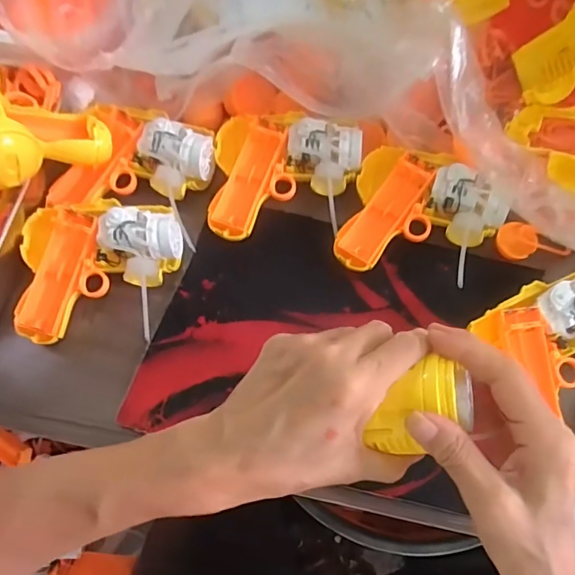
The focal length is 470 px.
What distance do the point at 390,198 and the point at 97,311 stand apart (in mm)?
277

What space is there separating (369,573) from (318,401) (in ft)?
1.34

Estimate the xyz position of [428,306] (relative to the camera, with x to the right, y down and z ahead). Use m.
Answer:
(0.125, 0.021, 0.407)

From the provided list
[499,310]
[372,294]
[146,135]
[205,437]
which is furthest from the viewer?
[146,135]

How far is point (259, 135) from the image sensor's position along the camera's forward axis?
1.562ft

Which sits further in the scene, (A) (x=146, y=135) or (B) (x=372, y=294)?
(A) (x=146, y=135)

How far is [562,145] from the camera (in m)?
0.44

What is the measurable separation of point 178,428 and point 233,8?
1.292 feet

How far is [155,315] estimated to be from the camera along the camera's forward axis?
424mm

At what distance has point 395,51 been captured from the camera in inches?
16.76

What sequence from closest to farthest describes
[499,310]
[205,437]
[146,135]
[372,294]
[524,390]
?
[524,390]
[205,437]
[499,310]
[372,294]
[146,135]

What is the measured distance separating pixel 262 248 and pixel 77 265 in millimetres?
160

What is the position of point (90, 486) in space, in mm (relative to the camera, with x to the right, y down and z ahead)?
(-97, 100, 227)

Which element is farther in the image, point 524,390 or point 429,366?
point 429,366

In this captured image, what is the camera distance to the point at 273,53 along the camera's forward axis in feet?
1.52

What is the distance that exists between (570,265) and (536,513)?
28.8 centimetres

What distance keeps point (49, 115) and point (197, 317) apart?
0.21m

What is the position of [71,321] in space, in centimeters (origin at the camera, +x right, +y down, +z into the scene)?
(-18.5, 3.6, 43.0)

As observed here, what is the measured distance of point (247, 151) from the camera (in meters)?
0.48

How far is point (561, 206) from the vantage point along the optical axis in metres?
0.35

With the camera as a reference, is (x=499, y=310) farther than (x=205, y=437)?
Yes

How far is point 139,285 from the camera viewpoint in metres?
0.43

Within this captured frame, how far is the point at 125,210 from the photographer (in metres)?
0.44
